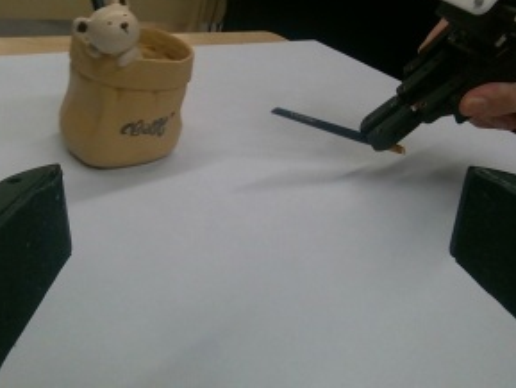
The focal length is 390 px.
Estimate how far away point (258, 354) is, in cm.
17.6
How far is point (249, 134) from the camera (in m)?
0.348
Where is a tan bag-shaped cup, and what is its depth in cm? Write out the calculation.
Pixel: (120, 122)
Edges: (69, 89), (180, 107)
Span in pixels = √((180 - 69)² + (107 - 89)²) = 112 px
Real span ≈ 7.0 cm
Distance = focal length · real span / span in pixels = 390 · 7.0 / 112 = 24.4 cm
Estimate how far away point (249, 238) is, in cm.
23.8
